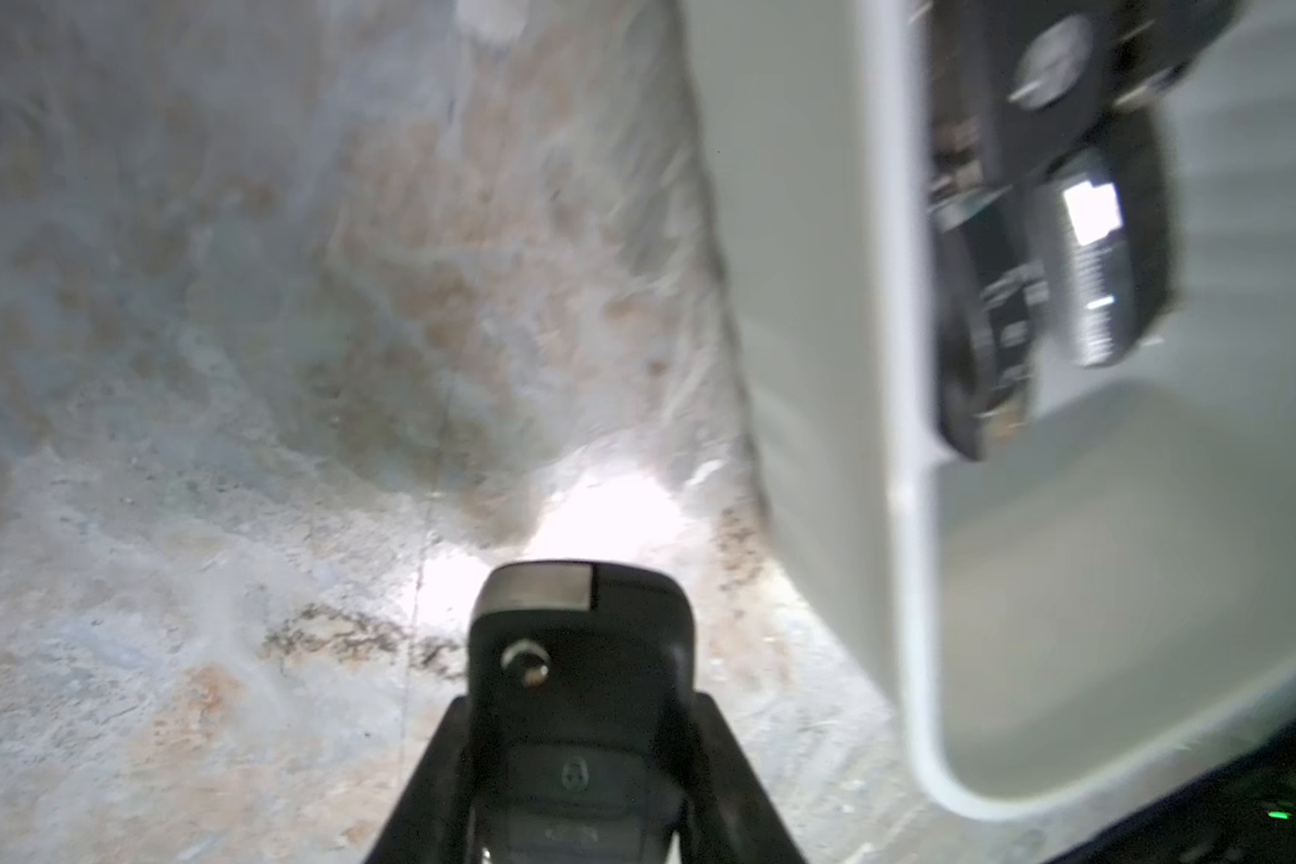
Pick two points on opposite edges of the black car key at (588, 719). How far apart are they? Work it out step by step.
Real span ≈ 3.1 cm
Opposite edges: (472, 719), (688, 719)
Span in pixels = 688 - 472 = 216 px
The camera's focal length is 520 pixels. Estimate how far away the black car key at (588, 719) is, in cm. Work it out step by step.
Depth = focal length · real span / span in pixels = 520 · 3.1 / 216 = 7.5 cm
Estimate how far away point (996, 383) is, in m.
0.127
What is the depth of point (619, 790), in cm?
7.7
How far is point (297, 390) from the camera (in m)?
0.108
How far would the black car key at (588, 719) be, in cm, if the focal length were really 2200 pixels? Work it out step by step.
Depth = focal length · real span / span in pixels = 2200 · 3.1 / 216 = 31.6 cm
